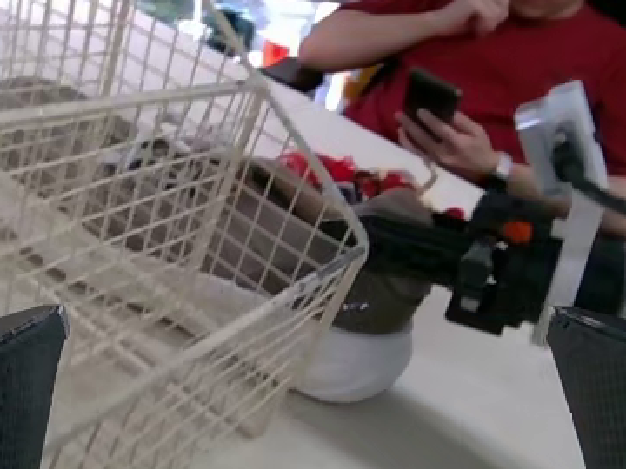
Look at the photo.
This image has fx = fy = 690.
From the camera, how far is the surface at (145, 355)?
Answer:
31.0 cm from the camera.
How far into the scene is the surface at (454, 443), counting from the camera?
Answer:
Looks like 33.7 cm.
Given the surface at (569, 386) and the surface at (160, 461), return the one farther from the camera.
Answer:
It's the surface at (160, 461).
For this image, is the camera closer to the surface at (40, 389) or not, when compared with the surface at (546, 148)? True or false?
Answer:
true
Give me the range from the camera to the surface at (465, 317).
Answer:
Around 30.7 cm.
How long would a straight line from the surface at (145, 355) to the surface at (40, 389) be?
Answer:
Around 23.1 cm, point to point.
